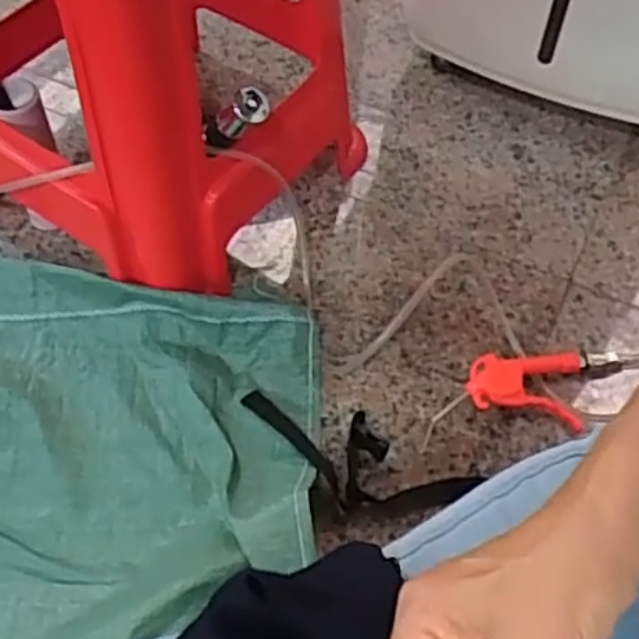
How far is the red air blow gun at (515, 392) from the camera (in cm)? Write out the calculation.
Endpoints: (464, 388), (621, 363)
Actual size ≈ 17.3 cm
Size in the image = √((621 - 464)² + (388 - 363)²) = 159 px
Focal length ≈ 820 px
Distance = focal length × actual size / size in the image = 820 × 17.3 / 159 = 89.2 cm
